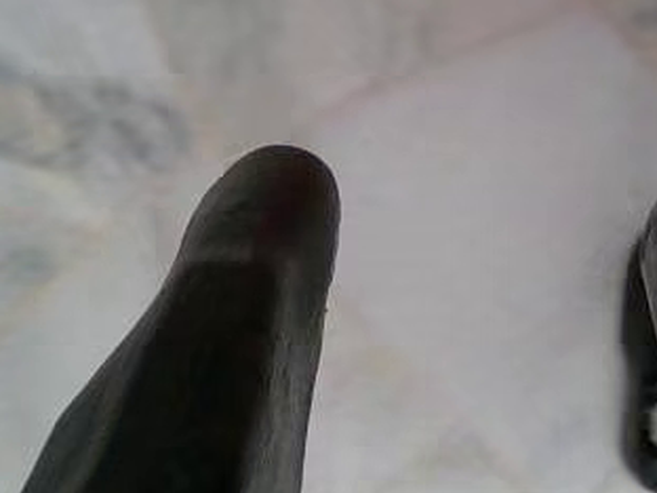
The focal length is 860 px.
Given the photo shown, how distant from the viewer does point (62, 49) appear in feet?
2.277

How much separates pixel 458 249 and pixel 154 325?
0.578 metres

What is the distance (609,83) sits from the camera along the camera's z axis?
0.607 meters

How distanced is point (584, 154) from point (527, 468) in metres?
0.238

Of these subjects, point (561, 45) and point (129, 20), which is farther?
point (129, 20)

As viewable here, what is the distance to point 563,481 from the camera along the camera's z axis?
63.7 cm

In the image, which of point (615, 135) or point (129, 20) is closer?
point (615, 135)

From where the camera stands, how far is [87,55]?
27.17 inches

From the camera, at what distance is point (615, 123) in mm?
608

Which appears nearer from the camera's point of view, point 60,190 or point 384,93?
point 384,93

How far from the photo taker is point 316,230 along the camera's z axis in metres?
0.094

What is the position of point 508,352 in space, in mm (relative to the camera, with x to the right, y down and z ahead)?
(134, 79, 637)

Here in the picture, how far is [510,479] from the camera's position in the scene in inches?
25.41

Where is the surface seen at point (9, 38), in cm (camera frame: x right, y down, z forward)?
(-25.2, -16.6, 70.3)

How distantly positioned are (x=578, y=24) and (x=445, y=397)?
295 mm

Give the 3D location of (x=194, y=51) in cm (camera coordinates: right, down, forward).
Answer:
(-10.3, -15.1, 67.1)

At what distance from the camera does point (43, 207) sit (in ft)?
2.324

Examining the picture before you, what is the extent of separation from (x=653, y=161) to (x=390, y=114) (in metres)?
0.198

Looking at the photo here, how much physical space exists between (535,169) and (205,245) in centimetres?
56.7

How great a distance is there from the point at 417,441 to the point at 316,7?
0.337m

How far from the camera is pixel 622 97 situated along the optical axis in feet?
1.988
